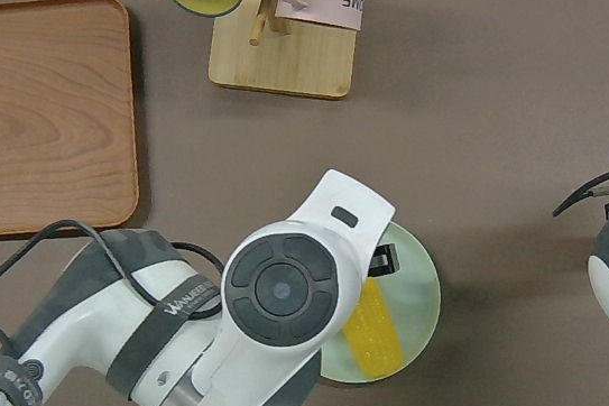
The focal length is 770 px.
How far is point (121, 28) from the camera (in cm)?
87.2
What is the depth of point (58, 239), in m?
0.853
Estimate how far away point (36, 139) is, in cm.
85.4
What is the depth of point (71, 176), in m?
0.850
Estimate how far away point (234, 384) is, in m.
0.484
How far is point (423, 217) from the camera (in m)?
0.855
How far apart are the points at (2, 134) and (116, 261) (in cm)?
44.7
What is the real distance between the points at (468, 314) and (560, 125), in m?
0.241
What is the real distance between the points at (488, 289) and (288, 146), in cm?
27.6
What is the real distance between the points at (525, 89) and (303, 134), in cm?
25.9
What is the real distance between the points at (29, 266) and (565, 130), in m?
0.619
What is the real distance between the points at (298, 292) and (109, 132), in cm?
48.6
